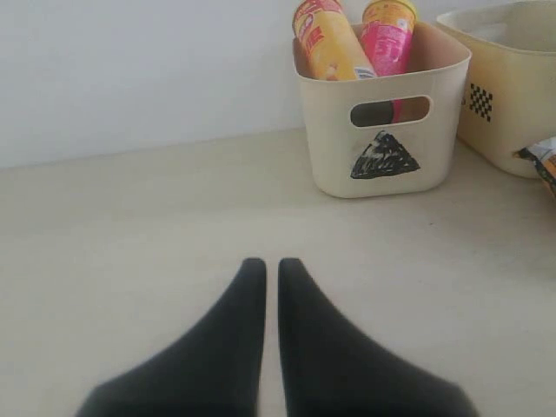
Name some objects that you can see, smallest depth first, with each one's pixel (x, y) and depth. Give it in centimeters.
1. beige plastic bin: [509, 107]; 45.0 cm
2. beige plastic bin: [347, 161]; 45.8 cm
3. orange chip can: [330, 44]; 48.6 cm
4. pink chip can: [387, 33]; 52.7 cm

